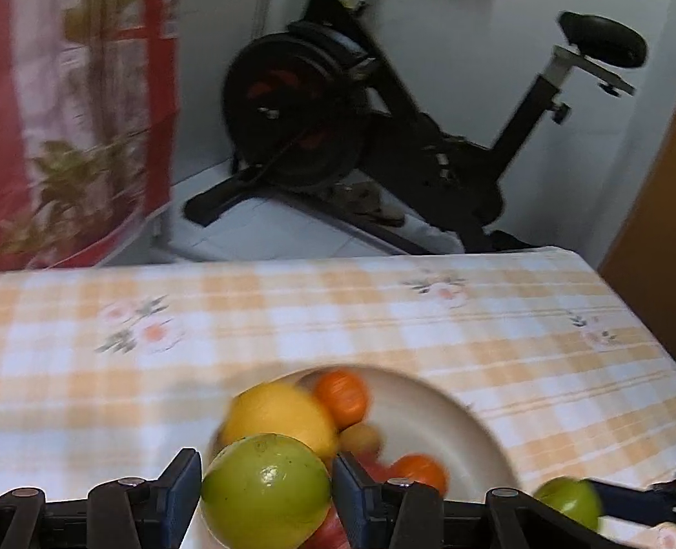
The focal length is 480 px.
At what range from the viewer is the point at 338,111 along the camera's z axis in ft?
4.024

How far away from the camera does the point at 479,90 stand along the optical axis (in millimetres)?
1301

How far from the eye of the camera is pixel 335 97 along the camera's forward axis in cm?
119.7

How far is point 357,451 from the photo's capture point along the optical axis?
10.57 inches

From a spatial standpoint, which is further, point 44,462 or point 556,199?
point 556,199

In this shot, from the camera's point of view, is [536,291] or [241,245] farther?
[241,245]

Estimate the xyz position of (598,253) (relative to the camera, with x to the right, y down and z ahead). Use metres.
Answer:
(0.779, -0.088, 1.291)

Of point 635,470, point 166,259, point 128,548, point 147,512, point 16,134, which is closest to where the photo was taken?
point 128,548

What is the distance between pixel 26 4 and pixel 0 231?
331mm

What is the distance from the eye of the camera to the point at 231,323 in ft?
1.202

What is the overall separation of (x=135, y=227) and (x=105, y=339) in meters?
0.642

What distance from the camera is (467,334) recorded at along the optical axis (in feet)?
1.364

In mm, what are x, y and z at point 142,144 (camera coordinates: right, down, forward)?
(-357, -256, 836)

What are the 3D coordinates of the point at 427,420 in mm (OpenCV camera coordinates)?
(63, 97, 316)

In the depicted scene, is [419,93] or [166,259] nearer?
[166,259]

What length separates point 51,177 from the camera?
0.644 metres

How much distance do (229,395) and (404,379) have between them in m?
0.119

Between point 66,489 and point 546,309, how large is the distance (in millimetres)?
462

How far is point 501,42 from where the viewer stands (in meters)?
1.204

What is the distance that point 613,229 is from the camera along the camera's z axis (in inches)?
48.77

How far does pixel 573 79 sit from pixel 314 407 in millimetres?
1291

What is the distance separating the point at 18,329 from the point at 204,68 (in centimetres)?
123.7

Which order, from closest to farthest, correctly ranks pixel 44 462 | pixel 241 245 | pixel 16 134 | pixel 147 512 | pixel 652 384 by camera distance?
pixel 147 512 → pixel 44 462 → pixel 652 384 → pixel 16 134 → pixel 241 245
